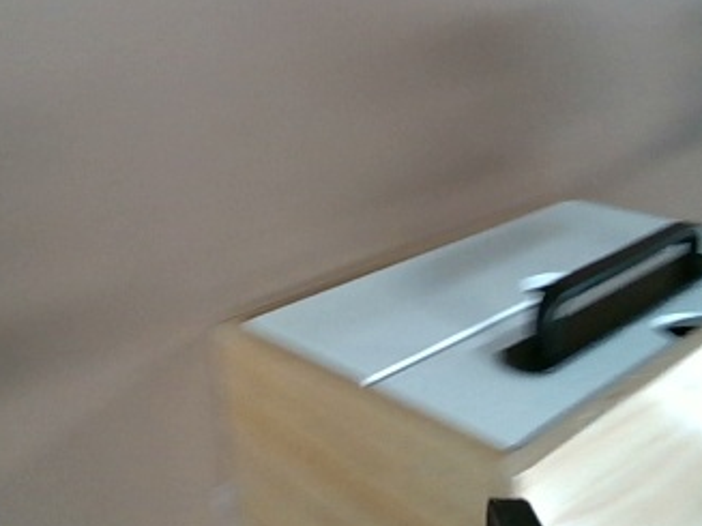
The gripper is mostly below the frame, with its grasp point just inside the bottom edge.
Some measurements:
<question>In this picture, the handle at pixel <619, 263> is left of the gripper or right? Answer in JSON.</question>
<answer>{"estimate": "right"}</answer>
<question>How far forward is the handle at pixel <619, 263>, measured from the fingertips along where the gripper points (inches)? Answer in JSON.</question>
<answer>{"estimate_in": 10.8}</answer>
